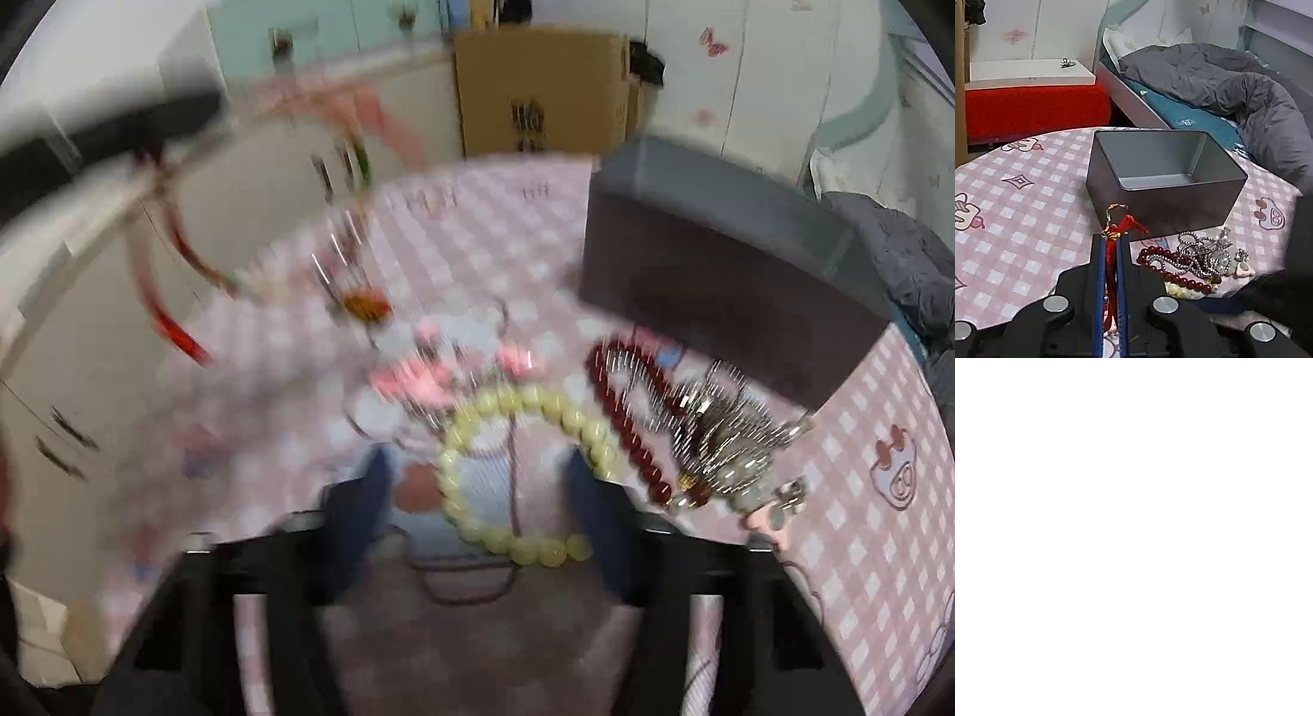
How far away does the grey quilt near <1270, 106> sit from the point where this was shot in cm? Roughly is fine.
Answer:
109 centimetres, roughly.
Which sits closer to the camera, the spot at <1234, 253> or the spot at <1079, 73>, in this frame?
Answer:
Should be the spot at <1234, 253>.
What's the z-distance of the pink checked table near <988, 238> from the camera in cm? Roughly is fine.
Answer:
The pink checked table near <988, 238> sits about 25 centimetres away.
If I drew a straight line from the grey quilt near <1270, 106> to the pink checked table near <988, 238>, how long would it be in cm? Roughly is fine.
Answer:
Roughly 111 centimetres in a straight line.
